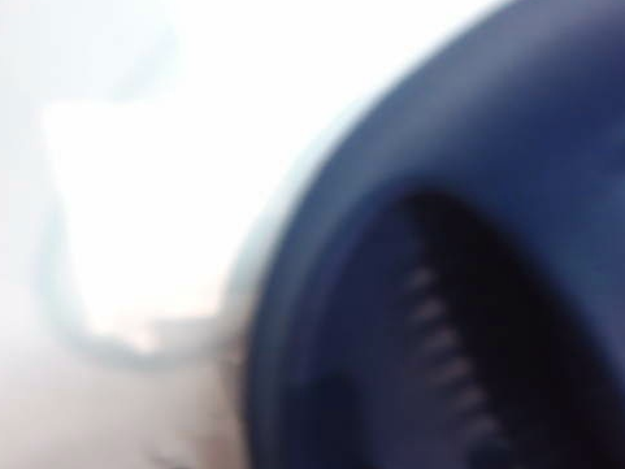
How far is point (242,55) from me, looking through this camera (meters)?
Roughly 0.106 meters.
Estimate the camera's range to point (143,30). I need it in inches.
Looks like 4.1 inches.
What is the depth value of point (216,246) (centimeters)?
Approximately 11.6 centimeters.
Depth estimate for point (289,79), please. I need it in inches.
Its depth is about 4.2 inches.
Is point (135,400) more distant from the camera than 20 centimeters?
No
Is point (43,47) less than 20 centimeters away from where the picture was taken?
Yes
